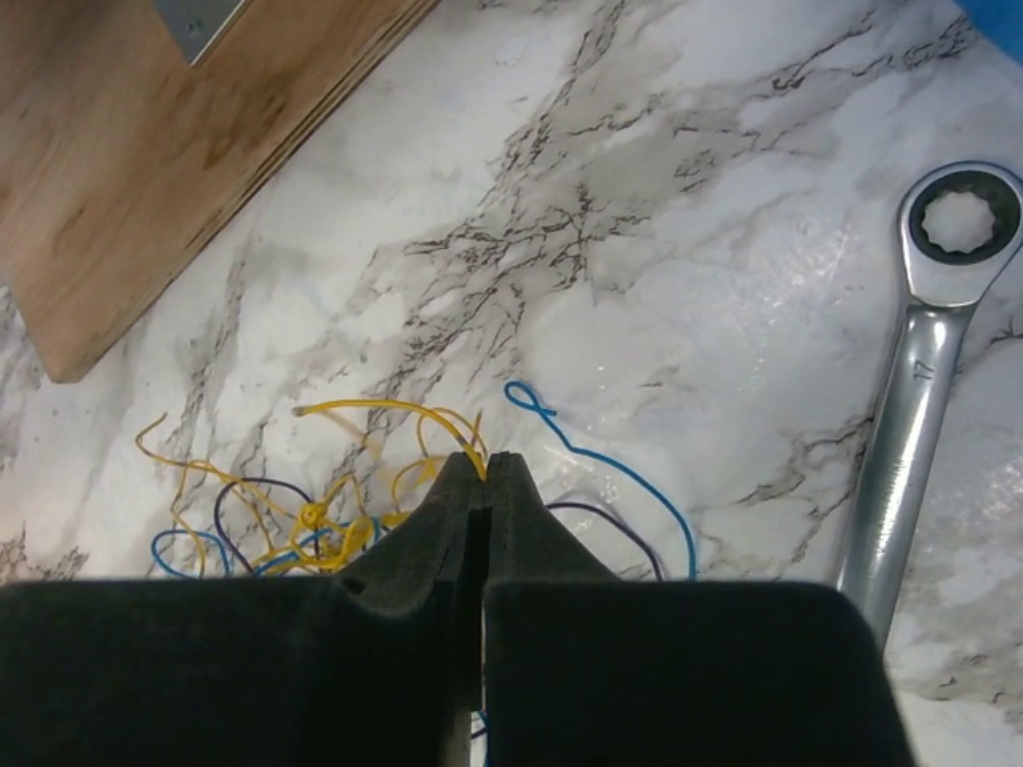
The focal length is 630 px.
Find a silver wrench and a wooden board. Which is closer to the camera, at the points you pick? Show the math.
Silver wrench: at (947, 283), depth ≈ 17.7 cm
Wooden board: at (133, 151), depth ≈ 30.0 cm
Depths: 17.7 < 30.0
Closer to the camera: silver wrench
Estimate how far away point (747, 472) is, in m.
0.207
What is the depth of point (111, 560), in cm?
33.3
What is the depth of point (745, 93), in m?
0.204
